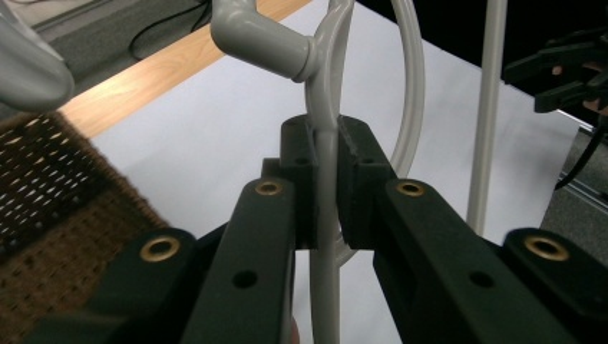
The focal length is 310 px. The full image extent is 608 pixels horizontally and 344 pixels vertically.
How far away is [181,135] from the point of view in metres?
0.40

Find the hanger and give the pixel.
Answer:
(274, 43)

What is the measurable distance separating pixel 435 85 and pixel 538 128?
0.556 ft

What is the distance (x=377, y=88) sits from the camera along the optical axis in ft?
1.61

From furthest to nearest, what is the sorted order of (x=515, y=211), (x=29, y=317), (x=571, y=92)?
(x=515, y=211) > (x=571, y=92) > (x=29, y=317)

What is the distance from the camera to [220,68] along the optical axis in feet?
1.55

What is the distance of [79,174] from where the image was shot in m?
0.31

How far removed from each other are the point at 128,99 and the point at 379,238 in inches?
18.01

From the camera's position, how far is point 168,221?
340 millimetres

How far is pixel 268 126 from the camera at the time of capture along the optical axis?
0.42 metres

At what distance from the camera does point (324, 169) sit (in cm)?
10.1

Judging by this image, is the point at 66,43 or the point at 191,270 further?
the point at 66,43

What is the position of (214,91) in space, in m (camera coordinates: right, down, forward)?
(-0.129, -0.117, 0.448)

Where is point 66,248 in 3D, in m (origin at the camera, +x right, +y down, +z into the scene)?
(-0.241, 0.078, 0.313)

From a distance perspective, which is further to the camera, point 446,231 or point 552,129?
point 552,129

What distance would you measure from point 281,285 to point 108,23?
1.95 meters

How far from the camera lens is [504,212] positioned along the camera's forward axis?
1.299 ft

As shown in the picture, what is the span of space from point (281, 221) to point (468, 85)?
1.827 feet
